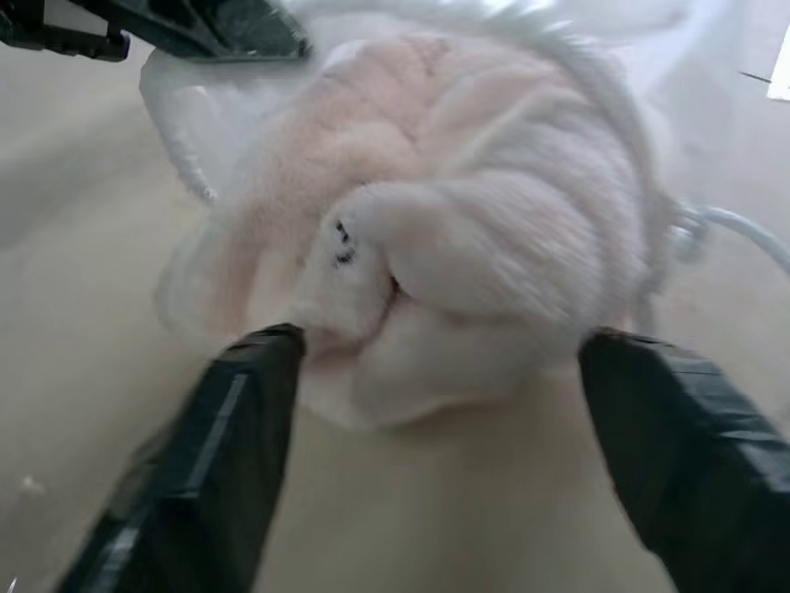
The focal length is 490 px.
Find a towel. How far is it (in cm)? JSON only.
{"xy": [437, 209], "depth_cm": 8.4}
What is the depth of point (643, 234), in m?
0.091
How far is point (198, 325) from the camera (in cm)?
13.0
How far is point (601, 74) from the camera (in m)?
0.097
